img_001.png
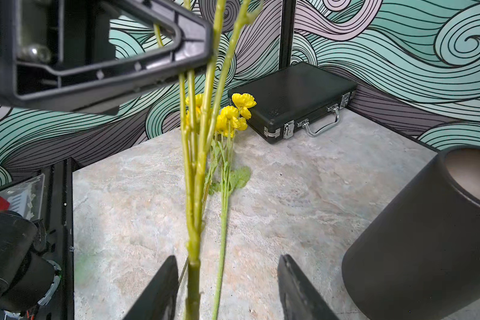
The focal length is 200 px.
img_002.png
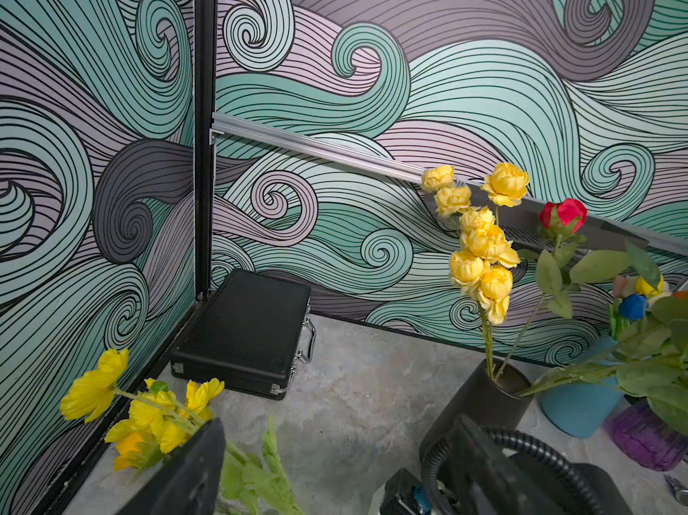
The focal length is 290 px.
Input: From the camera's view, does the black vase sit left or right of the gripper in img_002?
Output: right
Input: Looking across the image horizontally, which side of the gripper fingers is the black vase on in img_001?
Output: right
